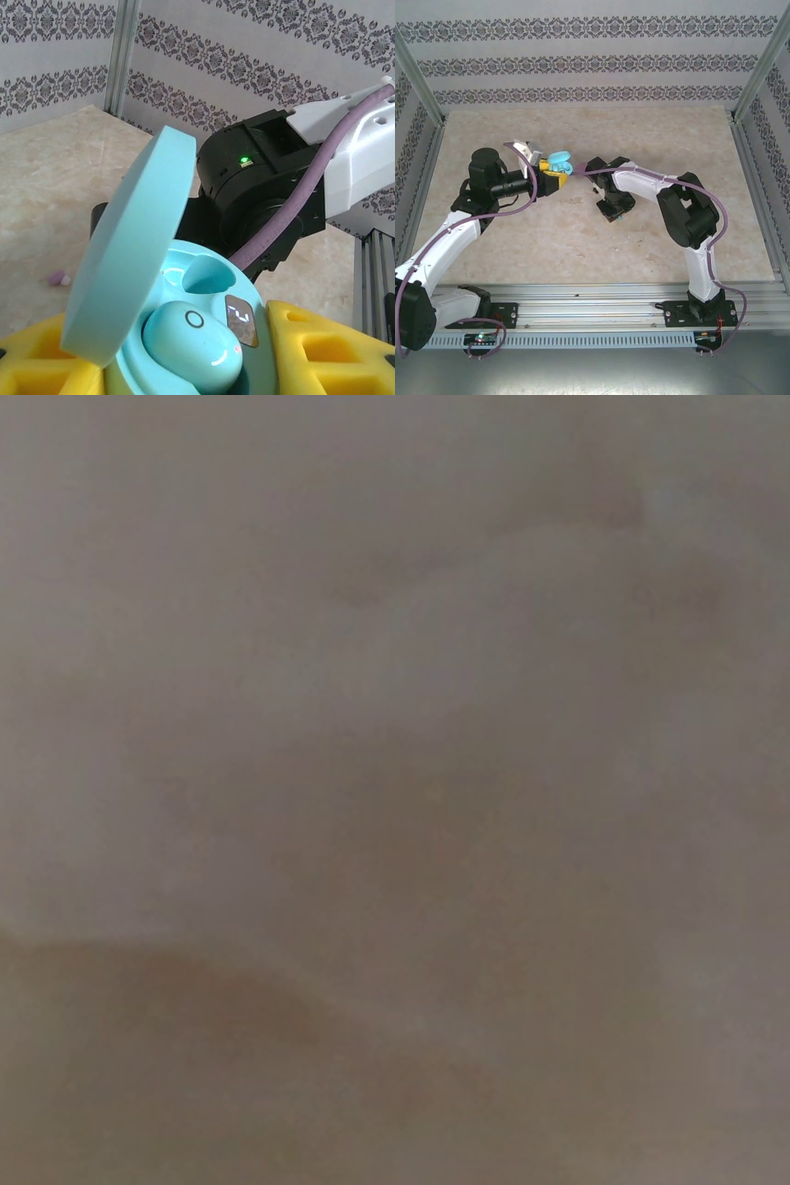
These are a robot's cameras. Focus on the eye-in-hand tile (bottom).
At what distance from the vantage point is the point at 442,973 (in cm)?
7.7

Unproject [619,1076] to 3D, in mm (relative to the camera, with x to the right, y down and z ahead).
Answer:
(13, 16, 82)

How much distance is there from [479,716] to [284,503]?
0.046ft

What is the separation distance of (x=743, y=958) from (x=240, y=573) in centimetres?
3.5

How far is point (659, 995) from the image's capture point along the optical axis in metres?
0.080

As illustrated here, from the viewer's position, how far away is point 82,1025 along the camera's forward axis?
0.075 metres

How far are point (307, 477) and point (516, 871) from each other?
0.023m

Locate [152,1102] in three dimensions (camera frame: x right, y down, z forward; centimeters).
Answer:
(-1.3, 1.7, 7.7)

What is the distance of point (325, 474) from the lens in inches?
2.62

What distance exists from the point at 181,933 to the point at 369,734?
0.55 inches

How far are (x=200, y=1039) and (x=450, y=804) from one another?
0.060 ft

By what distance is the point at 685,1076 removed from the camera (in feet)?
0.272

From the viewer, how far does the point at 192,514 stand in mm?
66

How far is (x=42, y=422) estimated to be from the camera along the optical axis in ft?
0.208

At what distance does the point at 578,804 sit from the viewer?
7.5cm

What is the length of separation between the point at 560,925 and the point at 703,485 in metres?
0.023

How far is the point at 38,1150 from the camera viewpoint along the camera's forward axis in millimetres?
77

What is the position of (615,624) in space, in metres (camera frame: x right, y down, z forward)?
(0.010, -0.008, 0.072)
